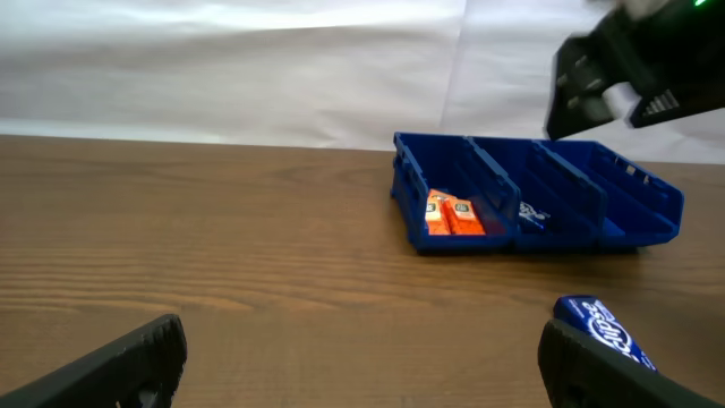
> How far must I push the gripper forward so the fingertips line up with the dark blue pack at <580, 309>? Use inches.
7.0
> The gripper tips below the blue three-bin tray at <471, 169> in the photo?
yes
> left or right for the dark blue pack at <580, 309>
right
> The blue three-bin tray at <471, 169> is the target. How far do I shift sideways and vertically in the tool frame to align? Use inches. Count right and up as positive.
(4.7, -3.5)
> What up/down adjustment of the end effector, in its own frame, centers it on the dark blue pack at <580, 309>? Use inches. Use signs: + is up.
-5.6
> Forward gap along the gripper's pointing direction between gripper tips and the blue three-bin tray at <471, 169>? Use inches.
14.2
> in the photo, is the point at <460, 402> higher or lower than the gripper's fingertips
lower
